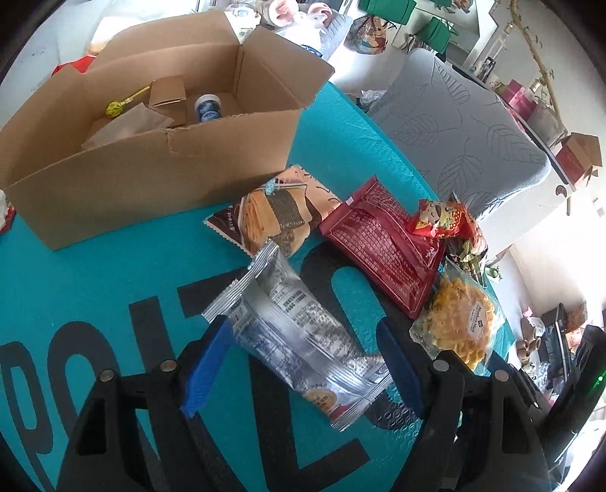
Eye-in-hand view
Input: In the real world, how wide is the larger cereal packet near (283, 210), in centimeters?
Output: 5 cm
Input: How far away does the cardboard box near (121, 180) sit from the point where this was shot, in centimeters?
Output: 11 cm
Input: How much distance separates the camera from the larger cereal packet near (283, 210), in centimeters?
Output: 17 cm
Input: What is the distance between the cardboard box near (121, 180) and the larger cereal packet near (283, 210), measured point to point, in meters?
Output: 0.12 m
